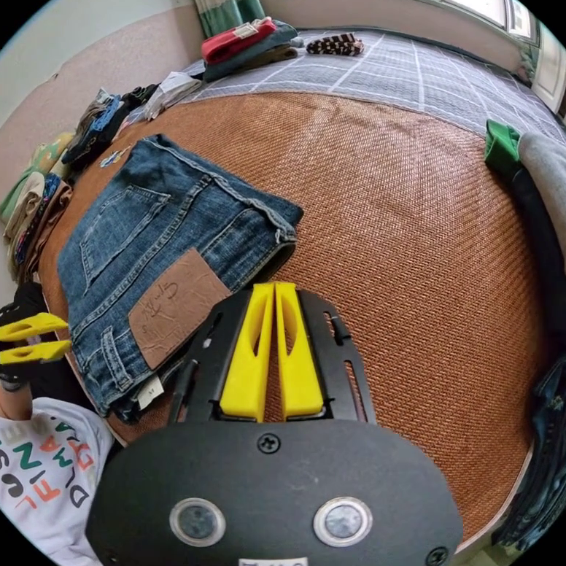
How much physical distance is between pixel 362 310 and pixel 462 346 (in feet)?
0.479

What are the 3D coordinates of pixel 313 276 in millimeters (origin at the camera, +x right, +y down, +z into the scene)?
(40, -9, 266)

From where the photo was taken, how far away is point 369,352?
22.1 cm

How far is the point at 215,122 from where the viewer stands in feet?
1.534

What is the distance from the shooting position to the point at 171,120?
1.831ft

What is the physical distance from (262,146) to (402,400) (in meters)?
0.498

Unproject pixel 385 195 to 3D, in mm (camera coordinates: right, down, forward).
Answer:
(163, -141, 289)

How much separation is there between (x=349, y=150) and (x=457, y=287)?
1.000ft

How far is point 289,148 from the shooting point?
1.196 feet

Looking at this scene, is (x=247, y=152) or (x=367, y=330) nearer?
(x=367, y=330)

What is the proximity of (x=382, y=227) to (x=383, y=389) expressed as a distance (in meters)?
0.217

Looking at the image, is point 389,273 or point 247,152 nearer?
point 389,273

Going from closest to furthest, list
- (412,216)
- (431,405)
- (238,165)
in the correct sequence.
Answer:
1. (431,405)
2. (412,216)
3. (238,165)

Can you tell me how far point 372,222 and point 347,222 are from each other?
38 mm

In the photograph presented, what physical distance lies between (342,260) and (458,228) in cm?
20.4

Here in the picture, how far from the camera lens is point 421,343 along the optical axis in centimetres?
21.0

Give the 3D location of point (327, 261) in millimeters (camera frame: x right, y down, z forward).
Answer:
(58, -29, 269)

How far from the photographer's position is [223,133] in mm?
432

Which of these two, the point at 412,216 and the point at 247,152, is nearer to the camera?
the point at 412,216

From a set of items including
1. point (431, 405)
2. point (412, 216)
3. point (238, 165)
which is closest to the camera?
point (431, 405)

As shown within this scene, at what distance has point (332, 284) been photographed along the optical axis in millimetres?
257

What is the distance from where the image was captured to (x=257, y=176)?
13.63 inches

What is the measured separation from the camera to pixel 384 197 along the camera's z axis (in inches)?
11.38
